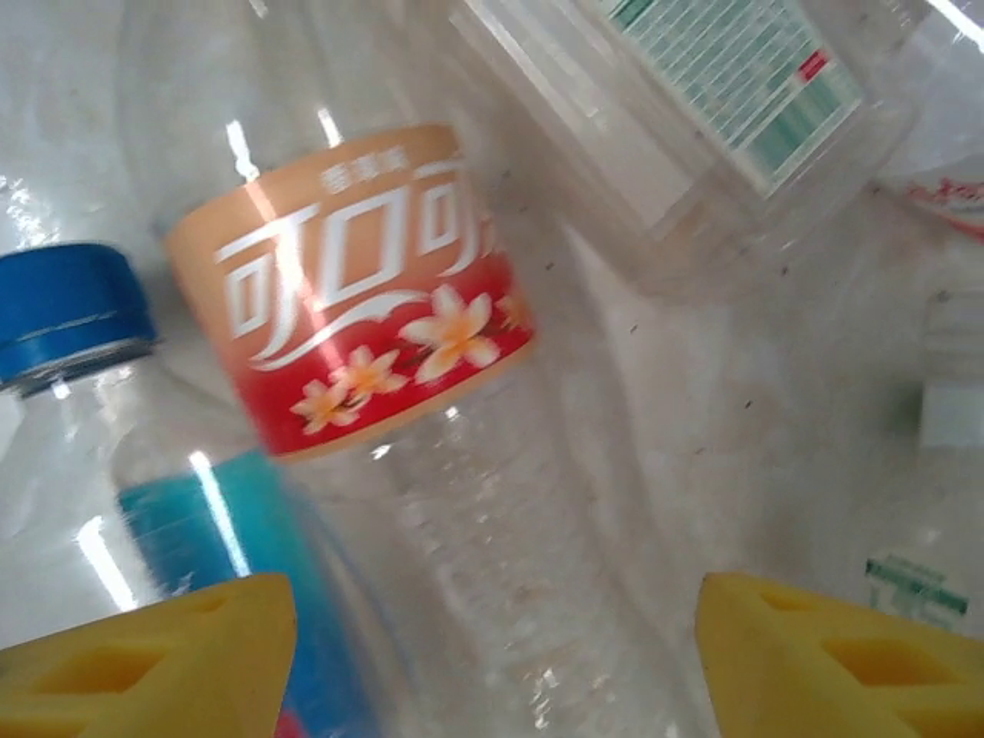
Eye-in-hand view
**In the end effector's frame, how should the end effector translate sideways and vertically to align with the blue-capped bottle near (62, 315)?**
7.8 cm left, 3.5 cm up

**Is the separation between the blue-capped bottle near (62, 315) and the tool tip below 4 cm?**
No

